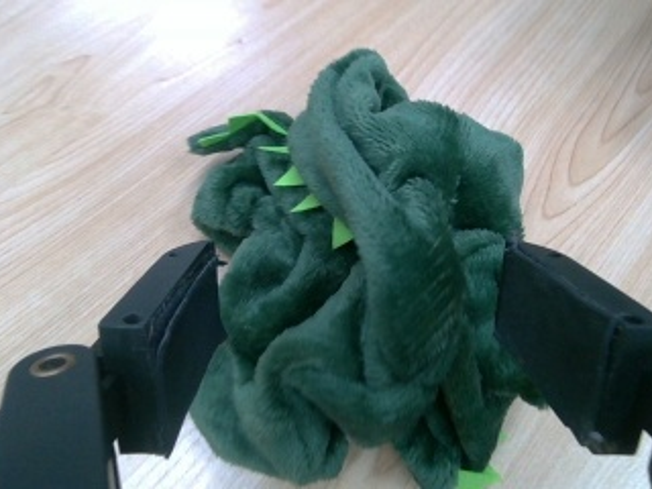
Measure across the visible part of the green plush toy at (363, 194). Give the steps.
Actual size ≈ 14.2 cm
Edges: (362, 51), (365, 445)
Size in the image = √((365 − 362)² + (445 − 51)²) = 394 px
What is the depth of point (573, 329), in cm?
7.7
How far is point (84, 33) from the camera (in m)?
0.283
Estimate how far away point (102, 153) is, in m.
0.245
